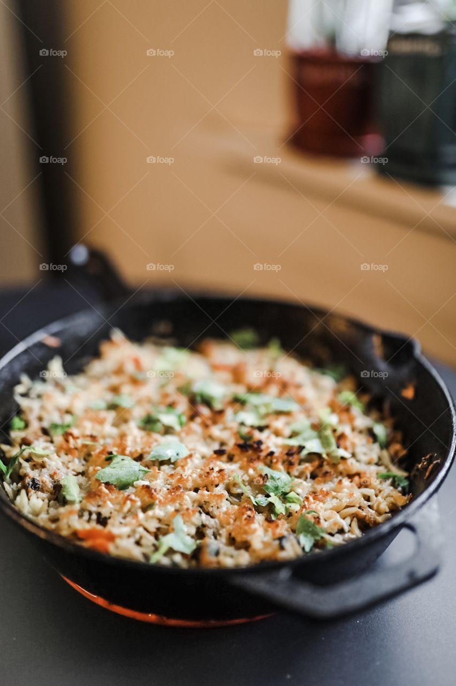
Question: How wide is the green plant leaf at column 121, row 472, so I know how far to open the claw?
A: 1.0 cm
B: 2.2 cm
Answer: B

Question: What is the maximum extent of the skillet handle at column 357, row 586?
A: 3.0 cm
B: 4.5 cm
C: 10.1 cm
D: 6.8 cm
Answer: C

